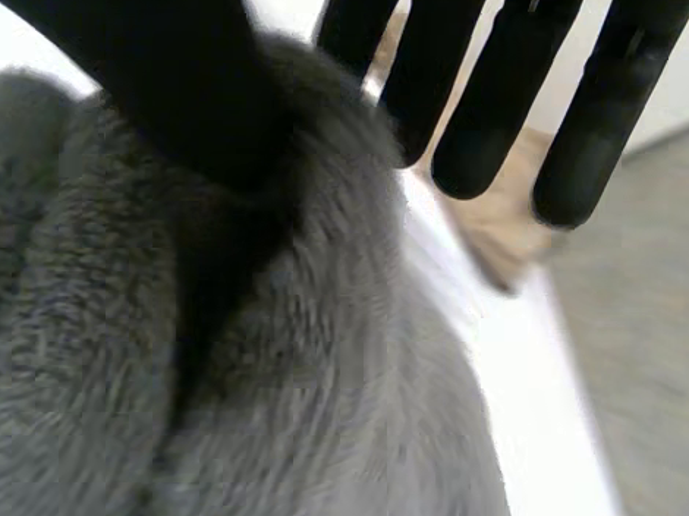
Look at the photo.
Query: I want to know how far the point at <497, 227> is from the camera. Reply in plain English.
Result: Close to 50.4 cm.
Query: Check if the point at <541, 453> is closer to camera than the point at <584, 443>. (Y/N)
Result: Y
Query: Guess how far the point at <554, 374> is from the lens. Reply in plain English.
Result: Roughly 63.4 cm from the viewpoint.
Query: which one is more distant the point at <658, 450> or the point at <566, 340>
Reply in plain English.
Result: The point at <566, 340> is the more distant one.
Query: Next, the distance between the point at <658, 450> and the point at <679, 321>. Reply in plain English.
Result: roughly 15.9 cm
